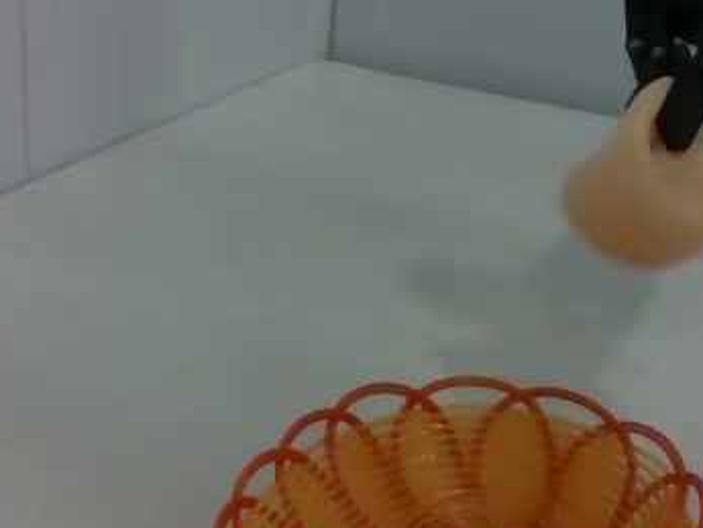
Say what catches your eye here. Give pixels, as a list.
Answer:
- pastry [640, 198]

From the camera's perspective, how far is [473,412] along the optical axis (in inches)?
15.91

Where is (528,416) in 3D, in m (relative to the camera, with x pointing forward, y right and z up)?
(0.406, 0.058, -0.050)

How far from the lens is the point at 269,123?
0.804 m

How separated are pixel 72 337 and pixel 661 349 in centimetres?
25.5

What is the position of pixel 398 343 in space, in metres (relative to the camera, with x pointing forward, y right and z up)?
(0.530, 0.020, -0.034)

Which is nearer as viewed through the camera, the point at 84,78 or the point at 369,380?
the point at 369,380

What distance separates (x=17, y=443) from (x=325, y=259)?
21.4 centimetres

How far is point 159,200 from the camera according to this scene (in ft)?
2.149

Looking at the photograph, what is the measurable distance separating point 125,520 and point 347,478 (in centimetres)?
7.7

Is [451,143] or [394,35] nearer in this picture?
[451,143]

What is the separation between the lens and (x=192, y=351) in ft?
1.653

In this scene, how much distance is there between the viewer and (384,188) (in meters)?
0.710

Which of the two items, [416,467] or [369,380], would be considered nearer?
[416,467]

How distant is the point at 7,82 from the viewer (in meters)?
0.633

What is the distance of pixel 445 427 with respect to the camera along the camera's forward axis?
39.9 centimetres

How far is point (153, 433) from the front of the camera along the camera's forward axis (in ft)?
1.453

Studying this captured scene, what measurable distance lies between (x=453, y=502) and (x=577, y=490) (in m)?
0.040
